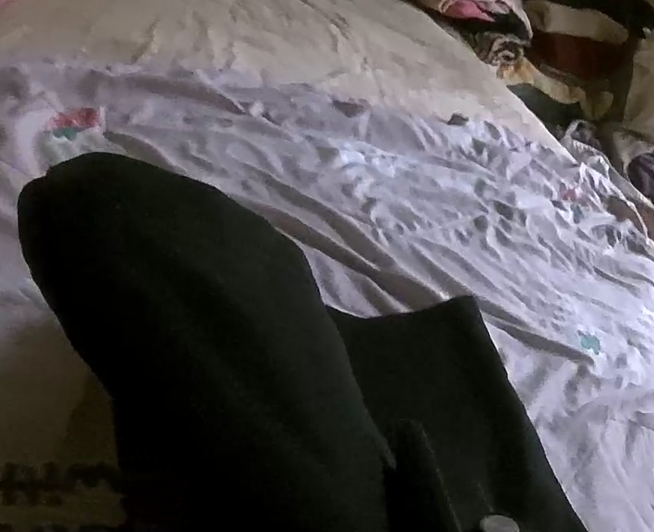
Question: Estimate the true distance between pixel column 158, row 92 and pixel column 487, row 449. Round it.
Answer: ~45 cm

Question: Depth estimate for pixel column 414, row 227, please. Round it.
Answer: ~41 cm

Question: distance from camera to pixel column 343, row 17? Round it.
Answer: ~99 cm

Question: Depth to pixel column 487, row 449, please. Round it.
Answer: ~24 cm

Question: Camera-wise, pixel column 368, row 286 or pixel column 158, row 92, which is closer?
Answer: pixel column 368, row 286

Question: How much distance separates the camera from pixel column 31, row 61? Round it.
Answer: ~44 cm

Question: How far is pixel column 31, row 61 from pixel column 368, row 286? Round it.
Answer: ~47 cm

